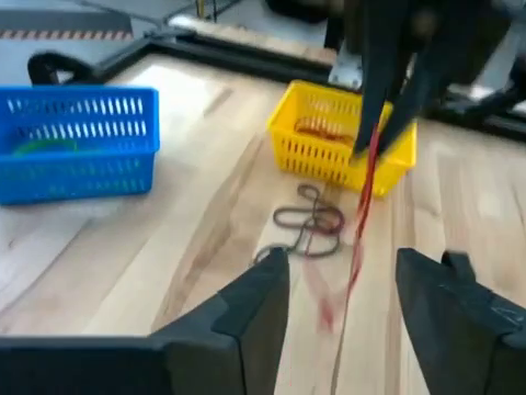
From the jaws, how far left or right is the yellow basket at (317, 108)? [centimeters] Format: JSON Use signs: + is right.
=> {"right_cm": -0.5}
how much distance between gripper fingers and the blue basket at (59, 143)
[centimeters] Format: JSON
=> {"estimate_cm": 37.2}
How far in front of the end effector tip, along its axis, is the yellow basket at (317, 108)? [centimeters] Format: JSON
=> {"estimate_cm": 35.7}
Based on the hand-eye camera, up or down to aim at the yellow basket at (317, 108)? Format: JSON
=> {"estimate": "up"}
